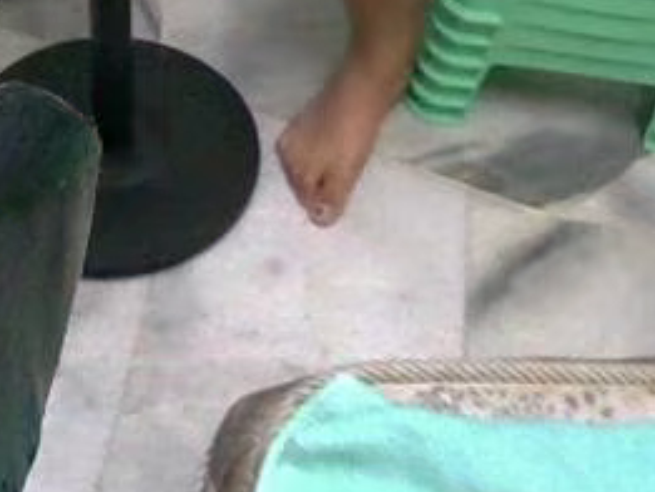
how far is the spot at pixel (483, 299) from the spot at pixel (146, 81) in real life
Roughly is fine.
about 16 inches

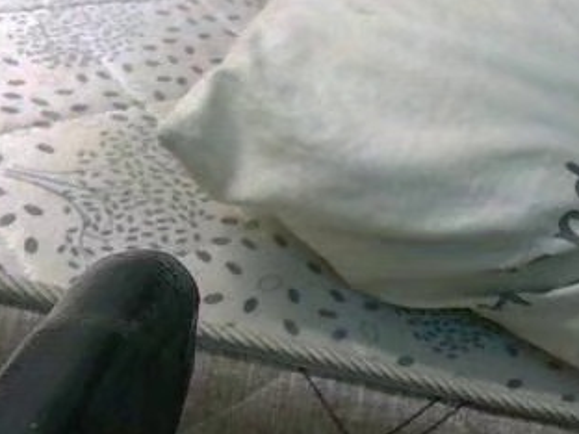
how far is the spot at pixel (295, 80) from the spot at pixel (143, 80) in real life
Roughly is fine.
about 6 inches

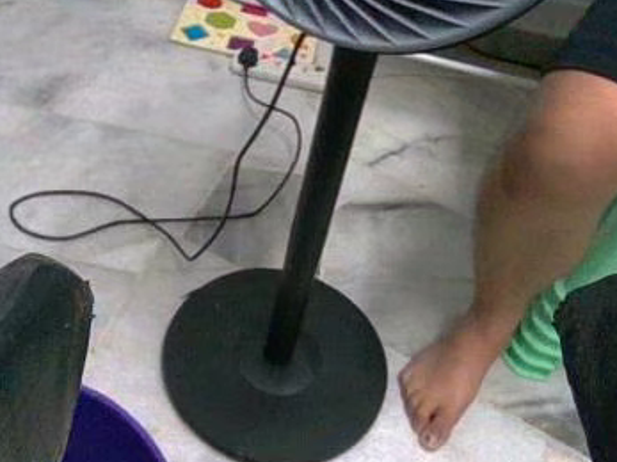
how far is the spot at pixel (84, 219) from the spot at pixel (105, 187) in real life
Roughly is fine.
about 3 inches

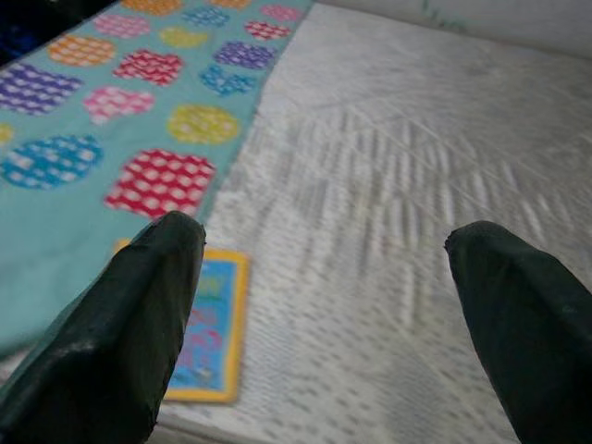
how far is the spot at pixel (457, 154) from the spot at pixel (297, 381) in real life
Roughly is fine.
about 22 inches

